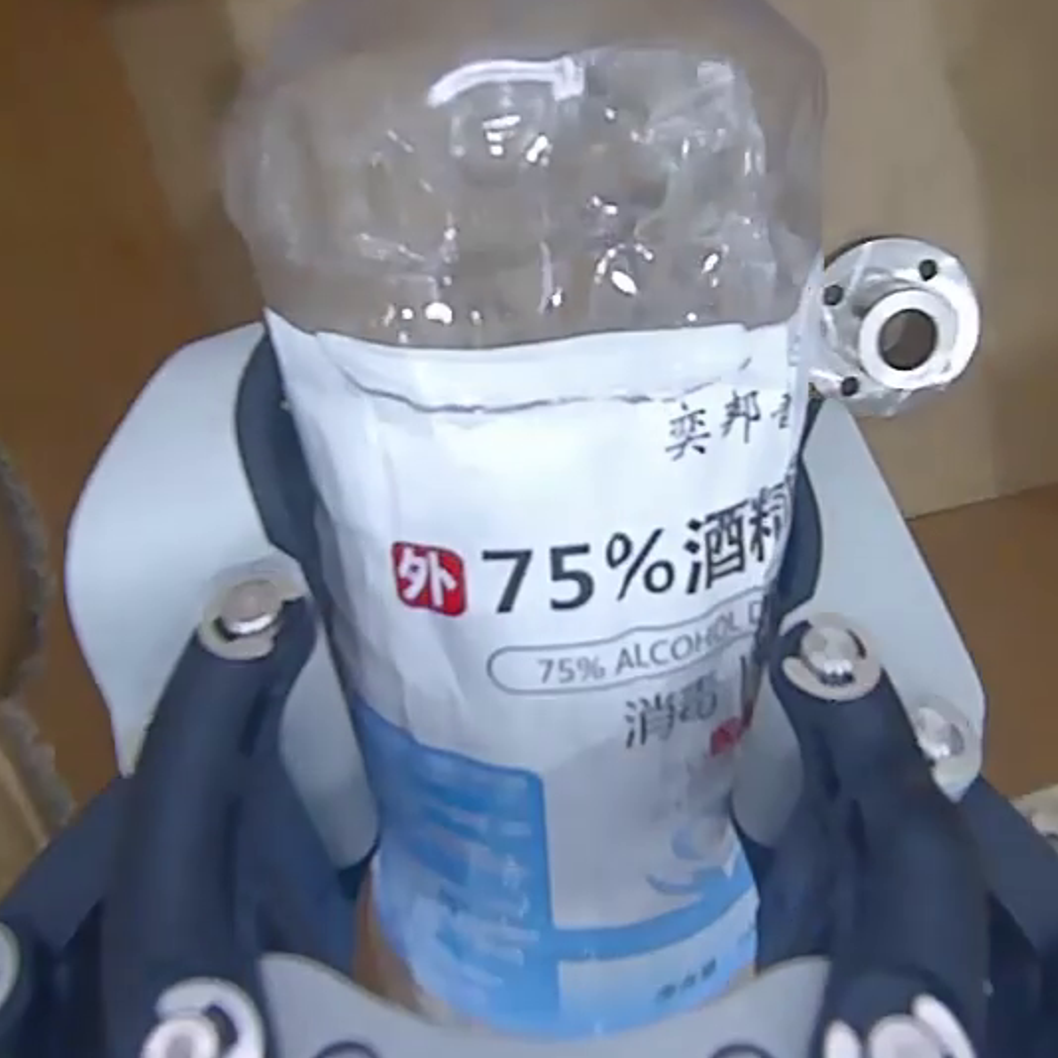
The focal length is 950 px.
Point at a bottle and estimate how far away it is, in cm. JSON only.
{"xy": [520, 171], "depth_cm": 8.2}
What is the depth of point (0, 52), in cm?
20.5
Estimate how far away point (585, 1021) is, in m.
0.12
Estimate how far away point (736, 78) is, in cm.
8.7
